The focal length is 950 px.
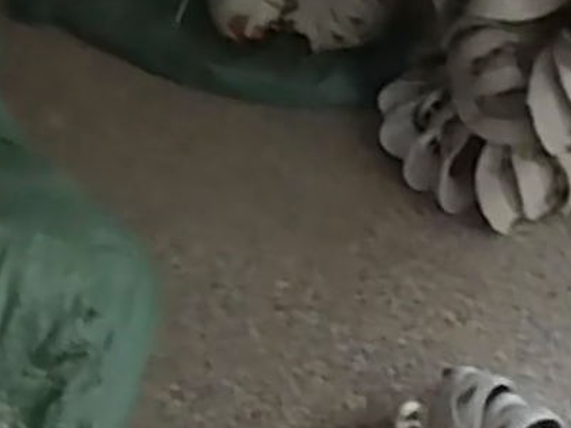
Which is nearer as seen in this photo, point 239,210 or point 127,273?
point 127,273

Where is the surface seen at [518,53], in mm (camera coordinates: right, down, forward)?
(325, -224, 1302)

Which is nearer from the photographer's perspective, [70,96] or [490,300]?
[490,300]

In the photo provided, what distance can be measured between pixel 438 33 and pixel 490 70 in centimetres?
13.6

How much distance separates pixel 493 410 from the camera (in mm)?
943

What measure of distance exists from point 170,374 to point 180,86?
0.674m

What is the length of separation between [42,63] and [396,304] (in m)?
0.830

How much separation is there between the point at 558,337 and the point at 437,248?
0.701 feet

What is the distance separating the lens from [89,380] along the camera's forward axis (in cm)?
85.2

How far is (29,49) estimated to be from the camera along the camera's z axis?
5.627 ft

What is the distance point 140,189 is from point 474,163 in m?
0.478

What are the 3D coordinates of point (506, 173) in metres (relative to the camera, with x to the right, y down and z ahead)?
(0.308, -0.057, 1.313)

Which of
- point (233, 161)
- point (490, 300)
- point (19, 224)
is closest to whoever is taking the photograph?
point (19, 224)

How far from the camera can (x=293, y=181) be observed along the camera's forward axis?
4.646ft

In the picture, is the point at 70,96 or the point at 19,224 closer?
the point at 19,224

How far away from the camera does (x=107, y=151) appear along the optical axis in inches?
57.09

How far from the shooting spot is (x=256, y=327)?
1.180 m

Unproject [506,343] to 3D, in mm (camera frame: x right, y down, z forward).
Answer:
(276, 161, 1182)

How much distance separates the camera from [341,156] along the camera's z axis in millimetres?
1474

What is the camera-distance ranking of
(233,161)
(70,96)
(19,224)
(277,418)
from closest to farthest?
(19,224) < (277,418) < (233,161) < (70,96)

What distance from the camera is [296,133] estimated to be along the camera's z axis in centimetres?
154.2

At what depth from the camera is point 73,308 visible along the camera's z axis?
85.9cm

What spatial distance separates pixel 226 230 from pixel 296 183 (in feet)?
0.493
